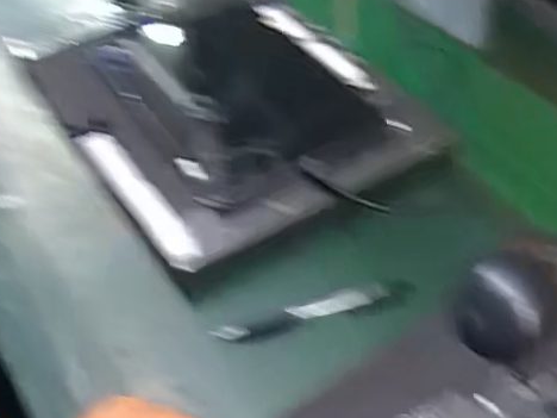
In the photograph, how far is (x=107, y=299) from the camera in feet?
1.69

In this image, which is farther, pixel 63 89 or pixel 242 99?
pixel 63 89

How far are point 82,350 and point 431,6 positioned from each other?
2.146 ft

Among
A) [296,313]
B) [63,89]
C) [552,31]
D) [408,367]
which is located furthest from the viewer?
[552,31]

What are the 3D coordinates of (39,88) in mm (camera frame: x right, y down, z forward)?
(-218, -109, 680)

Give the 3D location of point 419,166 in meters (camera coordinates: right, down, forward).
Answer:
(0.108, -0.033, 0.552)

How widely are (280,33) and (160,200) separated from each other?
217 millimetres

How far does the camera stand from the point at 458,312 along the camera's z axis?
0.47 meters

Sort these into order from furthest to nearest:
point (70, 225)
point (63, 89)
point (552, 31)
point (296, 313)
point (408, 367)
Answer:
point (552, 31)
point (63, 89)
point (70, 225)
point (296, 313)
point (408, 367)

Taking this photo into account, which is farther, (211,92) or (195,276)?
(211,92)

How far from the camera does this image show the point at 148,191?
0.56m

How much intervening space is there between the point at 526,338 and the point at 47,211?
38.2 centimetres

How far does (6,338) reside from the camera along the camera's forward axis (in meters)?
0.50

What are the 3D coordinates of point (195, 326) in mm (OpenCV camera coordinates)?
(-57, 81, 494)

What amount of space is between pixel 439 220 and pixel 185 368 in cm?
21.1

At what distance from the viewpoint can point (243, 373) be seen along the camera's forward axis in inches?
18.45

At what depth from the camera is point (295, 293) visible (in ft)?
1.66

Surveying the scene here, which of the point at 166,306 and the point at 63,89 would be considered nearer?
the point at 166,306

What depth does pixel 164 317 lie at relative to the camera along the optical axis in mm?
502

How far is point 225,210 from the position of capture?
53.9 centimetres

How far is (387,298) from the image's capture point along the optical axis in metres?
0.50

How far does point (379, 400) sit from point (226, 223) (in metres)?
0.18

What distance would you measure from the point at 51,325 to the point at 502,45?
27.91 inches
